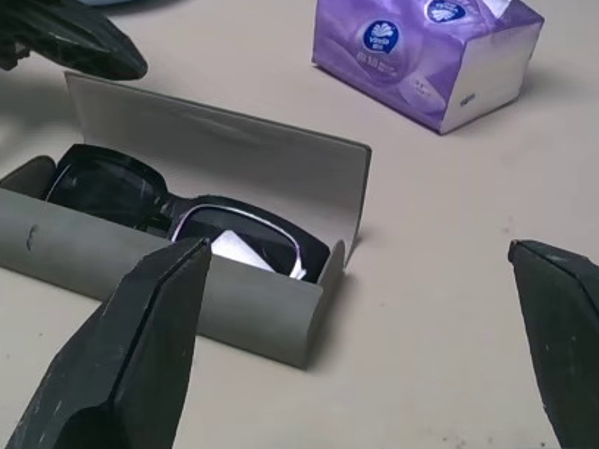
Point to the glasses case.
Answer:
(129,245)

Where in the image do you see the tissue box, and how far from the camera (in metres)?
(433, 47), 0.343 metres

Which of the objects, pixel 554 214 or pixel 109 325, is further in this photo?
pixel 554 214

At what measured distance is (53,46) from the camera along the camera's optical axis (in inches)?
11.07

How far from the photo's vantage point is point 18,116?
0.338m

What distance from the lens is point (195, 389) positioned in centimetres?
20.9

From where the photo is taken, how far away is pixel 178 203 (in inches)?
9.94

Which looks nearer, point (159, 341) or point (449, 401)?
point (159, 341)

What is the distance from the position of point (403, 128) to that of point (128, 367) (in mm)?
310

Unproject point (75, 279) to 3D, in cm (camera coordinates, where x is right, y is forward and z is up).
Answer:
(-9.0, 23.5, -2.2)

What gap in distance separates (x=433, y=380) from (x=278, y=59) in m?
0.285

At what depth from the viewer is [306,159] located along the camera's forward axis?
0.268 m

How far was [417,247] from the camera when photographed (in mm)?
280

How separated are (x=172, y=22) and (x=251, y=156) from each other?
246 millimetres

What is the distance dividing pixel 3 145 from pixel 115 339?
0.269 m

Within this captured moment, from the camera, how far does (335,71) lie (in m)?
0.406

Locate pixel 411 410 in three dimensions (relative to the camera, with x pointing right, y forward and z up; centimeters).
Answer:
(4.1, 21.0, -6.7)

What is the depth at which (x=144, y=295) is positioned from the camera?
3.88 inches

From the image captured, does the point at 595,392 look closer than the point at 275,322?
Yes
